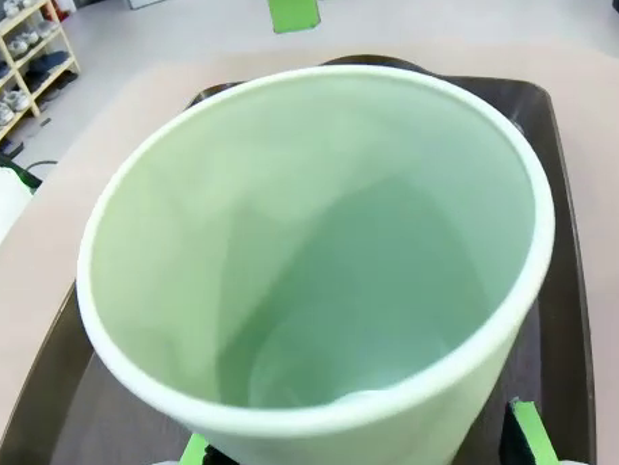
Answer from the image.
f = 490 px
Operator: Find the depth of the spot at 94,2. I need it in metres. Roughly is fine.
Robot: approximately 4.41 metres
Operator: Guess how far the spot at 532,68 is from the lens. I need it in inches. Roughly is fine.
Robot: approximately 15 inches
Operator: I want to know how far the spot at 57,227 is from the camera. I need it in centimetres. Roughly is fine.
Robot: approximately 37 centimetres
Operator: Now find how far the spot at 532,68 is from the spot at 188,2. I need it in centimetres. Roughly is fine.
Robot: approximately 367 centimetres
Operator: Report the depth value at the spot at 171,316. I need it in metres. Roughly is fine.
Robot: approximately 0.11 metres
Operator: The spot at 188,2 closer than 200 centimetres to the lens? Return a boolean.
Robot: false
